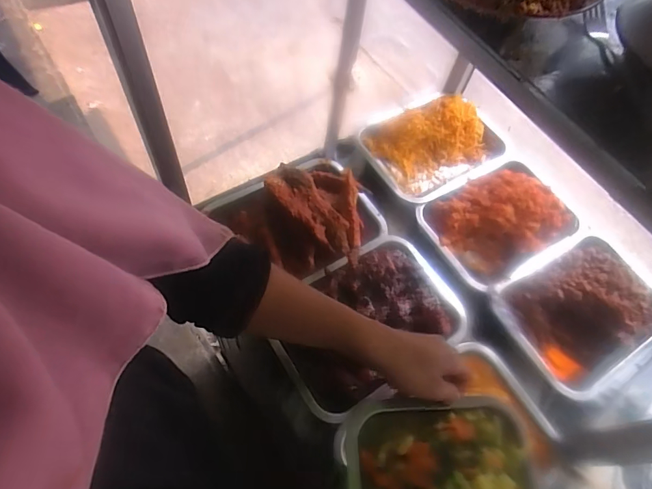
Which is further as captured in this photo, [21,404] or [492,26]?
[492,26]

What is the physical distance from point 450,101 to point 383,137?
0.445ft

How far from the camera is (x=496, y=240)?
0.684m

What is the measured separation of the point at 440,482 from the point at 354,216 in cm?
37.4

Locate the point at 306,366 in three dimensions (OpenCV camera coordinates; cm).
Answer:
(-2.5, 15.5, 54.6)

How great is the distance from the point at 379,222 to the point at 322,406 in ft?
0.924

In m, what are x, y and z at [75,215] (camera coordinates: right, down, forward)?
(-0.140, -0.016, 0.241)

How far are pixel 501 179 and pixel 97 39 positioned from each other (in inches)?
76.11

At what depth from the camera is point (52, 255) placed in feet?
0.673

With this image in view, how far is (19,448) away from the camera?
144mm

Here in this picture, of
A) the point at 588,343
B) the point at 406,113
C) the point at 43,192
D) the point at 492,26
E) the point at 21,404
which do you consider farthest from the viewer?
the point at 406,113

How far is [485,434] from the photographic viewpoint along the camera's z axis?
0.433m

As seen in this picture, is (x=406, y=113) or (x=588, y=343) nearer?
(x=588, y=343)

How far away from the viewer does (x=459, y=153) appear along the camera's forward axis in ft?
2.542

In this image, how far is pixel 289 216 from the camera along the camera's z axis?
595mm

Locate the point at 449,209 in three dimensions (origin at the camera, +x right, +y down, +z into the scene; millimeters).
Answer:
(193, -55, 669)

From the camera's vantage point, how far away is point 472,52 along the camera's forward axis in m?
0.425

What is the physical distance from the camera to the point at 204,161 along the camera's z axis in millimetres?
1752

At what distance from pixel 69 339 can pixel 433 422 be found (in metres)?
0.339

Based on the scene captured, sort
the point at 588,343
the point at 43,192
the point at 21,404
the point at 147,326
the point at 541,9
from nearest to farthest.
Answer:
the point at 21,404
the point at 43,192
the point at 147,326
the point at 541,9
the point at 588,343

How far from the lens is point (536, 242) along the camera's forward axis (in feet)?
2.234

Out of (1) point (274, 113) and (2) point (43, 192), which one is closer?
(2) point (43, 192)

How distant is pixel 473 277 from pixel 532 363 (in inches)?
5.50
